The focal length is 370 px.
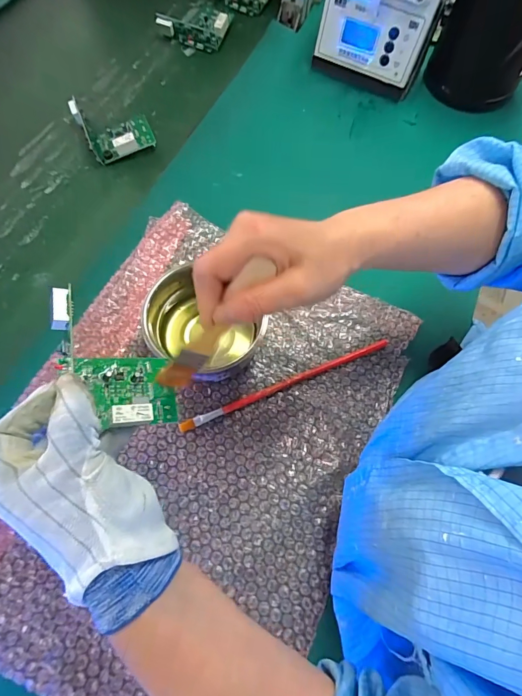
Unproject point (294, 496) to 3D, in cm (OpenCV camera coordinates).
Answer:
(3.3, 14.8, 36.7)

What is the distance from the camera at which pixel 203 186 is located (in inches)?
20.12

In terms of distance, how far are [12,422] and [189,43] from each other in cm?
66.0

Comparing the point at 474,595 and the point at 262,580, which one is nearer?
the point at 474,595

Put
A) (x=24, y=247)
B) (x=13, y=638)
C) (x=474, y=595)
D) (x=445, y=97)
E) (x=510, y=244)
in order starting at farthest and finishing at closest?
1. (x=445, y=97)
2. (x=24, y=247)
3. (x=13, y=638)
4. (x=510, y=244)
5. (x=474, y=595)

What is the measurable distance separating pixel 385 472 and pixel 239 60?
70.6 centimetres

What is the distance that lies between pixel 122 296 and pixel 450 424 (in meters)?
0.357

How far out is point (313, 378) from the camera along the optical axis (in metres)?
0.418

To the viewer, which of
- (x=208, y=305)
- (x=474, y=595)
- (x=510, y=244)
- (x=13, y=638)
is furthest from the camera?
(x=13, y=638)

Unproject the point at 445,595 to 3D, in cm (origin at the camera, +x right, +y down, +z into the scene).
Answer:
(8.7, 11.7, 17.4)

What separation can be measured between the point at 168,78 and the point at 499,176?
0.532 metres

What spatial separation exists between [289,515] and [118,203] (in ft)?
1.446

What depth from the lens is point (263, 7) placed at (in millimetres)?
648

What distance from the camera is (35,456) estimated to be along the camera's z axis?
22.3 cm

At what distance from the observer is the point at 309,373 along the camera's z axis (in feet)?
1.368

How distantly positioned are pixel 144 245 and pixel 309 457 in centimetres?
30.9

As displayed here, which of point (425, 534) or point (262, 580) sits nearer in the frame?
point (425, 534)

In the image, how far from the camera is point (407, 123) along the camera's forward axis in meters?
0.561

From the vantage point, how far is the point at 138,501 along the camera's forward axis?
22.5 centimetres

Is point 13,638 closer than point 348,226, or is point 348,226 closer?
point 348,226

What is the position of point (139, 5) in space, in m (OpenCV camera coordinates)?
(-0.221, -0.625, 0.673)

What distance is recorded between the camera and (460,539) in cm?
17.2

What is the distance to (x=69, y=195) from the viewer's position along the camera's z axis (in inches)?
19.37
